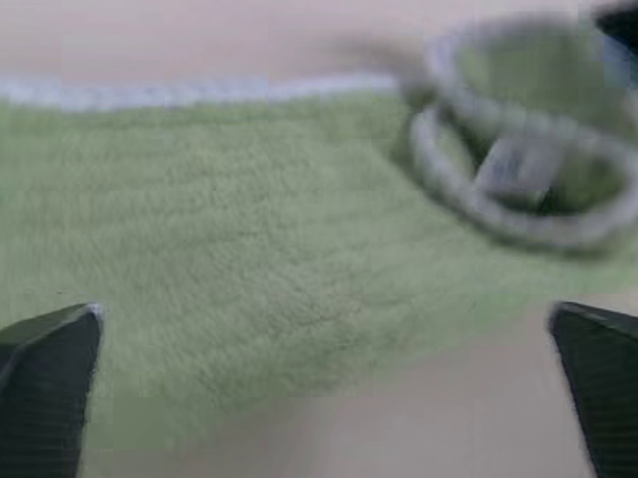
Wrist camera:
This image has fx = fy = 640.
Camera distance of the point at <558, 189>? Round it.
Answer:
23 centimeters
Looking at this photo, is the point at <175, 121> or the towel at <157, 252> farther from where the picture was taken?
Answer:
The point at <175, 121>
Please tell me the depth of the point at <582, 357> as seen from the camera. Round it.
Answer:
10 centimeters
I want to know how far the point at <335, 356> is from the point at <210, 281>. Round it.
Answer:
4 centimeters
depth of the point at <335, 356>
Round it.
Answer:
16 centimeters
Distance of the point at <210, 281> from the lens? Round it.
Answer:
16 centimeters
